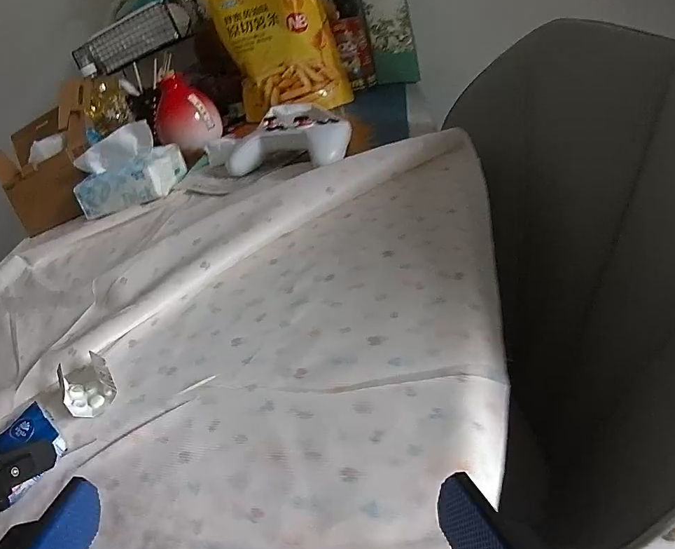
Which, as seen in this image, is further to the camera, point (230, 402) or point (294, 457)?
point (230, 402)

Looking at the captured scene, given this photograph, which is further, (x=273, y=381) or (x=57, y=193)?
(x=57, y=193)

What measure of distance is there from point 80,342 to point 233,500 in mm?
194

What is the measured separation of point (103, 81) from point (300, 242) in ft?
2.070

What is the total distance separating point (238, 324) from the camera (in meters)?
0.283

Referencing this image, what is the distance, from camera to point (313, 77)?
0.661 metres

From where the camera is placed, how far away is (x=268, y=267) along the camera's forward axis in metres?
0.332

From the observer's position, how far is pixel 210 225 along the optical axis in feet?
1.198

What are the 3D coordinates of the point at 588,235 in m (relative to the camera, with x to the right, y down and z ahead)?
(0.248, -0.049, 0.373)

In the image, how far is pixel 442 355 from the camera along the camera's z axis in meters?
0.229

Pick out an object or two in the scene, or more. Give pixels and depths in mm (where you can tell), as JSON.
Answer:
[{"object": "grey bin", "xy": [652, 295]}, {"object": "pack", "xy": [29, 432]}, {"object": "blister", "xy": [87, 391], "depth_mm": 255}]

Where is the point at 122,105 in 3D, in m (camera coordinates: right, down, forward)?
(-0.401, -0.353, 0.730)

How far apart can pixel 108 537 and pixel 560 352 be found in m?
0.445

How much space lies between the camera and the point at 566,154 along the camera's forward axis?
38.3 cm

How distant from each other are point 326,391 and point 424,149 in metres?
0.282

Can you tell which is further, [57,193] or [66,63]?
[66,63]

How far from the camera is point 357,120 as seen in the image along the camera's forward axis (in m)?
0.610

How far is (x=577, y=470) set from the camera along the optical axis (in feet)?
1.112
